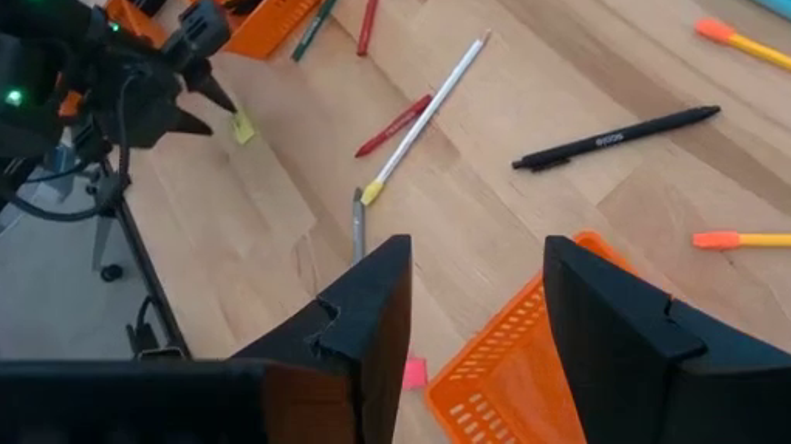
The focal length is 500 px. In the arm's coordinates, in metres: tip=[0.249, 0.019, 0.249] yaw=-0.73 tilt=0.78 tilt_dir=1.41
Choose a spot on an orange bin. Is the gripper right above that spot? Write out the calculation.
Orange bin: pixel (510, 350)
Spot straight below the gripper: (634, 294)
Gap right in the image ≈ -0.086 m
Gap up in the image ≈ -0.038 m
Image right, in the arm's axes = (cos(yaw), sin(yaw)) = (cos(-0.73), sin(-0.73)) = (0.745, -0.667)
Image up, in the arm's axes = (-sin(yaw), cos(yaw)) = (0.667, 0.745)
Move = gap right * image right + gap up * image up = -0.086 * (0.745, -0.667) + (-0.038) * (0.667, 0.745) = (-0.089, 0.029) m
Target = tip + move = (0.249, 0.019) + (-0.089, 0.029) = (0.160, 0.048) m
Length of the move = sqrt((-0.089)^2 + 0.029^2) = 0.094 m
Lined up (within 0.02 m)? 0.094 >= 0.02, so no
